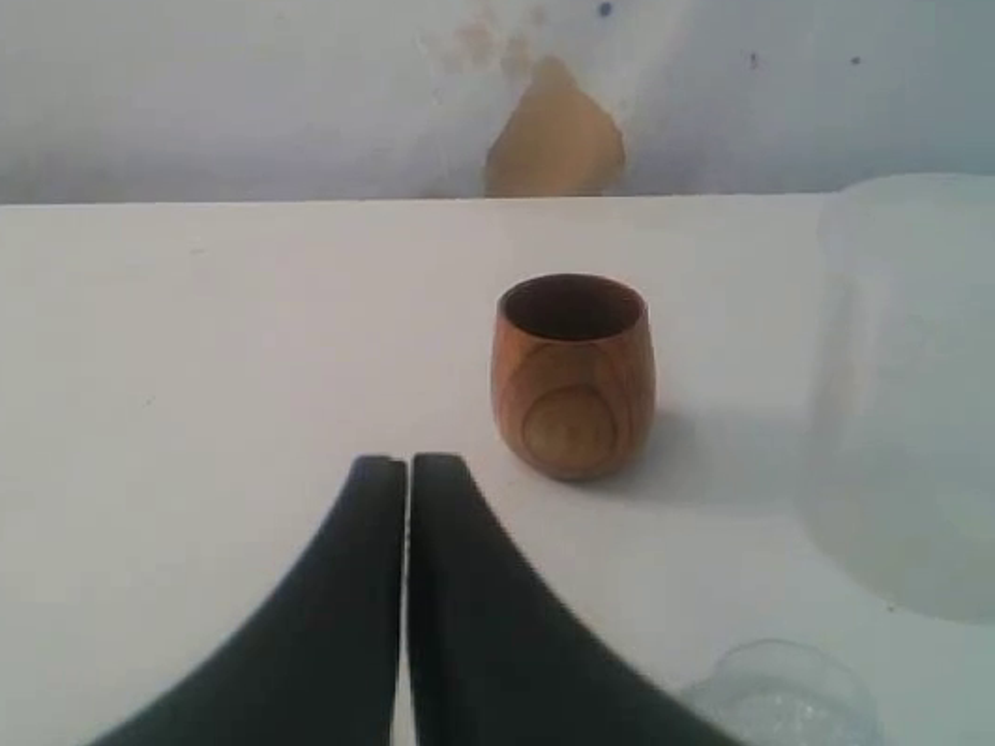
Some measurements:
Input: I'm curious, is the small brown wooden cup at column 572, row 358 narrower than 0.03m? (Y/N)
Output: N
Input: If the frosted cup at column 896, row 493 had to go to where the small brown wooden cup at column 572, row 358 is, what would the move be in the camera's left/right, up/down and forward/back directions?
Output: 0.140m to the left, 0.058m up, 0.006m back
